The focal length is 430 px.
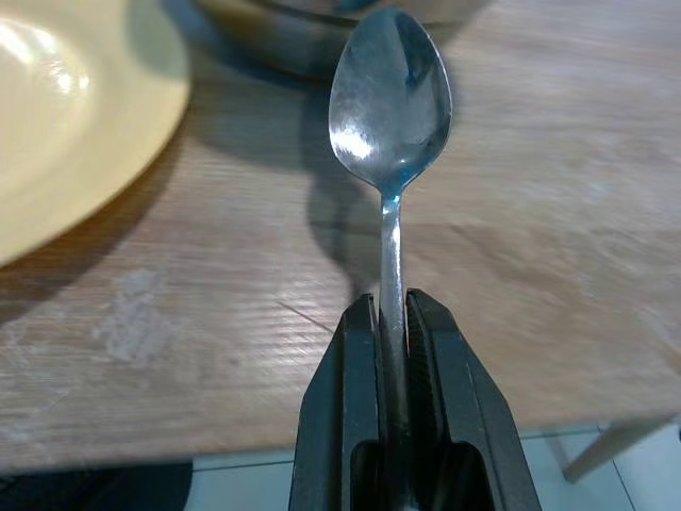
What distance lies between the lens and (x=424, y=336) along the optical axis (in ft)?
0.27

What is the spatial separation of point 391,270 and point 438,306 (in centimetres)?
2.0

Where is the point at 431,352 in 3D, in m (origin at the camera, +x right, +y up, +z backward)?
(0.016, -0.019, -0.079)

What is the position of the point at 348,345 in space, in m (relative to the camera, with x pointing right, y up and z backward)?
(0.001, -0.018, -0.080)

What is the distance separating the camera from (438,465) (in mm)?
70

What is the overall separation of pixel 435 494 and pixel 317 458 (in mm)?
23

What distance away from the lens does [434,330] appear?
3.24 inches

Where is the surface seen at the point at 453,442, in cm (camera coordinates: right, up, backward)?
(1.7, -3.0, -6.6)

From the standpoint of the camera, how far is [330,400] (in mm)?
70

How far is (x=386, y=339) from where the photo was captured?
0.10 m

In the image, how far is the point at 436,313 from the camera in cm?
8.8

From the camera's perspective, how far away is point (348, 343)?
0.264ft

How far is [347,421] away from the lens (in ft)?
0.22

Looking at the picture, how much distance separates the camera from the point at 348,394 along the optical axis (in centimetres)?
7.1

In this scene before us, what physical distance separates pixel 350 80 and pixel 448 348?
0.284 ft
